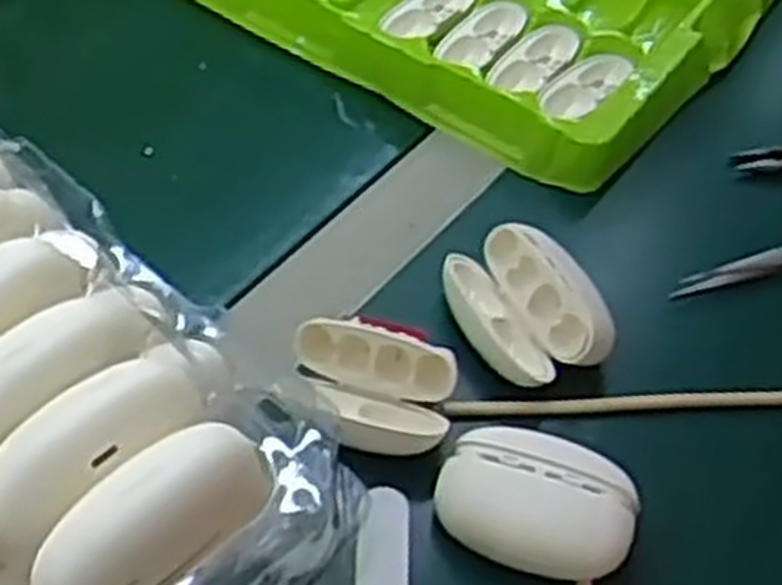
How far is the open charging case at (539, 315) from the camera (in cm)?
47.4
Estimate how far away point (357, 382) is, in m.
0.426
